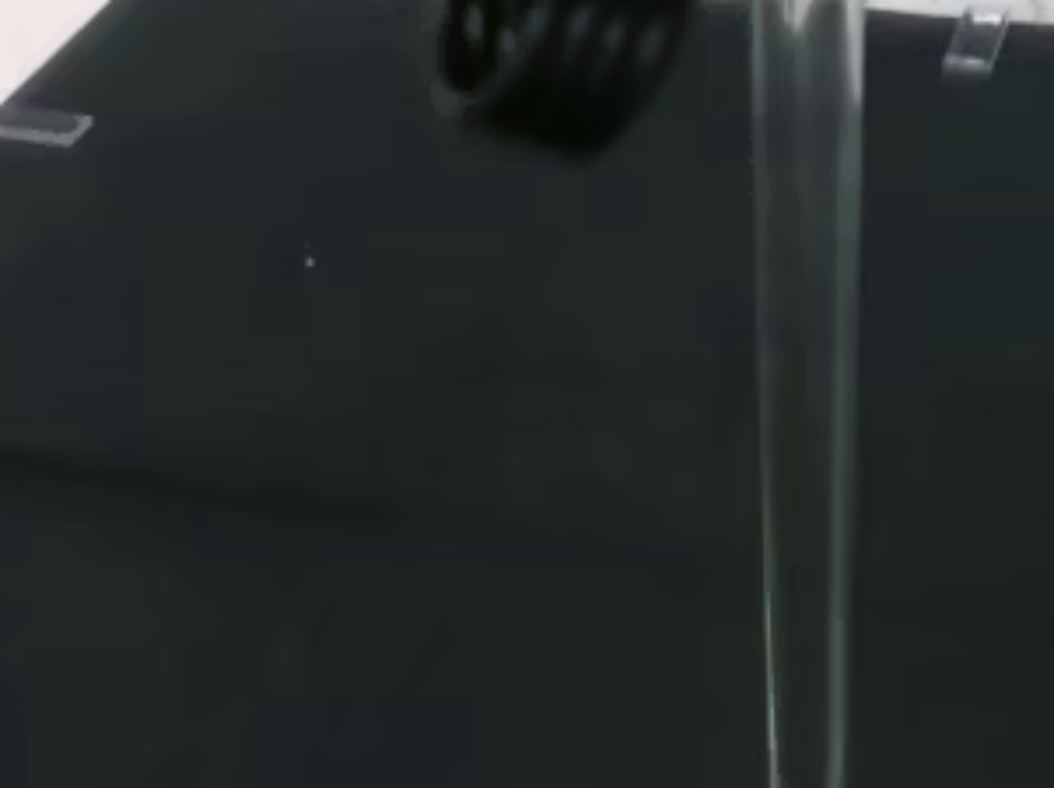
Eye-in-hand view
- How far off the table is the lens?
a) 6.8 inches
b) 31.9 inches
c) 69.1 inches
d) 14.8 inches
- d)
